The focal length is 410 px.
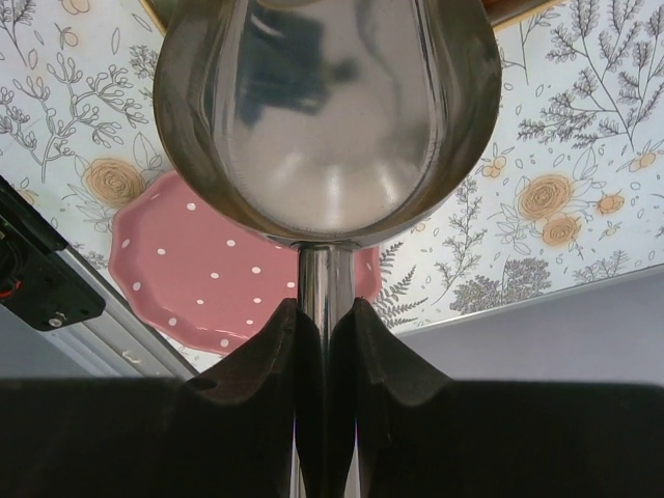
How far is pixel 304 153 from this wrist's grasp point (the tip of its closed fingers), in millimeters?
58

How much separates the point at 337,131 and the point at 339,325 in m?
0.055

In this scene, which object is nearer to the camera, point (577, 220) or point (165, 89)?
point (165, 89)

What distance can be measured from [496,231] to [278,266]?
0.172 m

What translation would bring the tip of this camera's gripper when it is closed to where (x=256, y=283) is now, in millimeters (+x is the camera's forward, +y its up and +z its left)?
(178, -5, 59)

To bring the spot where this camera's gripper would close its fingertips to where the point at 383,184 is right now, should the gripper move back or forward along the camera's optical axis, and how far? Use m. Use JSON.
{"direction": "back", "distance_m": 0.030}

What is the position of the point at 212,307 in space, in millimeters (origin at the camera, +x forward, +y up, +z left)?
(340, -45, 100)

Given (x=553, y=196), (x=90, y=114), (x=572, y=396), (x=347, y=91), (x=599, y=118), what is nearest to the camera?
(x=572, y=396)

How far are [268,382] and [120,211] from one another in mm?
228

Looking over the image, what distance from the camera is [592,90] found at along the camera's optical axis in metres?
0.249

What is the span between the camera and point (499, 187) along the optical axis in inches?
11.46

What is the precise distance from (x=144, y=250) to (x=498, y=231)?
267mm

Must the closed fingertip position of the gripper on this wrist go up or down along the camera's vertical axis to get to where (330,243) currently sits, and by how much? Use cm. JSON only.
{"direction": "up", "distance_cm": 2.2}

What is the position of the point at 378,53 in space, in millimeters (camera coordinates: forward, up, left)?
(114, 56, -13)

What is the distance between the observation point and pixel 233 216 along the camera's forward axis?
0.120 meters

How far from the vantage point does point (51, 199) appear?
0.276 metres

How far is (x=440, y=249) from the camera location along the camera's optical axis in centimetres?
32.7

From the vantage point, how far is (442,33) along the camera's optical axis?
11.6 centimetres

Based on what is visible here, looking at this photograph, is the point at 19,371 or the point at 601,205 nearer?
the point at 601,205

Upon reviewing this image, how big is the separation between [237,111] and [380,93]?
1.62 inches

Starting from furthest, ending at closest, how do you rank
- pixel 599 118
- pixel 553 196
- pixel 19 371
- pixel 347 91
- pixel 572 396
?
pixel 19 371 > pixel 553 196 > pixel 599 118 > pixel 347 91 > pixel 572 396

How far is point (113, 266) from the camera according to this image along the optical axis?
28.5 cm

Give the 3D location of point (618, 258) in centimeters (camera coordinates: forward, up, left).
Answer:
(34.6, -0.4, -24.6)

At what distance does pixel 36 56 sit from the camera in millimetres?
218

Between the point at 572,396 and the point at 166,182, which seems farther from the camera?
the point at 166,182

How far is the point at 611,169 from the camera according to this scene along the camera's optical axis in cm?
28.7

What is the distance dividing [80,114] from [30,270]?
146mm
